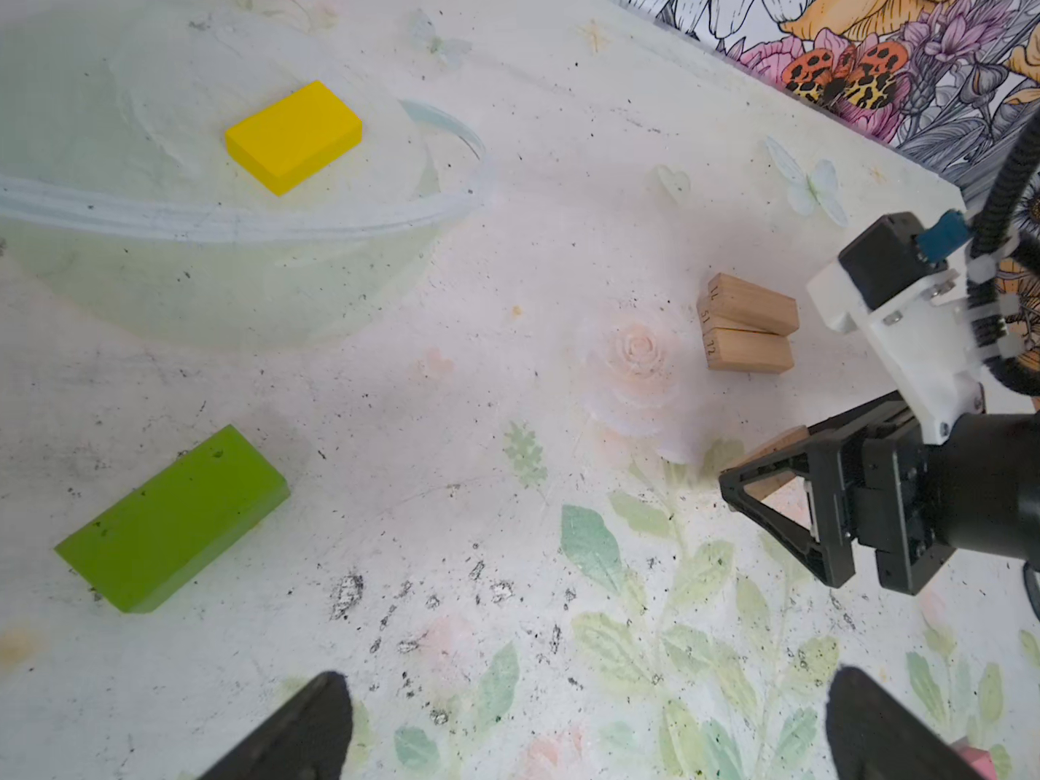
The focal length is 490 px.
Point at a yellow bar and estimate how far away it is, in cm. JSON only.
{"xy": [294, 137], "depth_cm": 25.2}
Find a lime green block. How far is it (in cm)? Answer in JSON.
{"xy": [171, 518], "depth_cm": 17.4}
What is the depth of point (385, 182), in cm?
28.5
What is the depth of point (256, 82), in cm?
26.7
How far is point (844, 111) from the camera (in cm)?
61.1
